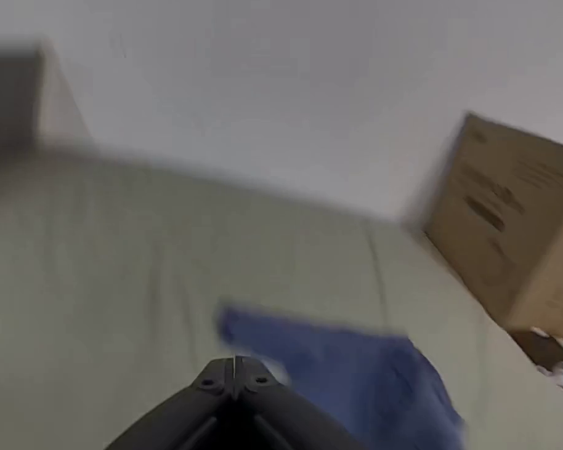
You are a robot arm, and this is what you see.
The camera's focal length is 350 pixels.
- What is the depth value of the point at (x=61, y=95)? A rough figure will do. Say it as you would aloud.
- One hundred one centimetres.
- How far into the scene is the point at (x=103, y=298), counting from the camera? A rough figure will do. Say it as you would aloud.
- Forty-eight centimetres.
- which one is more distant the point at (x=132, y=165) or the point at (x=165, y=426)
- The point at (x=132, y=165).
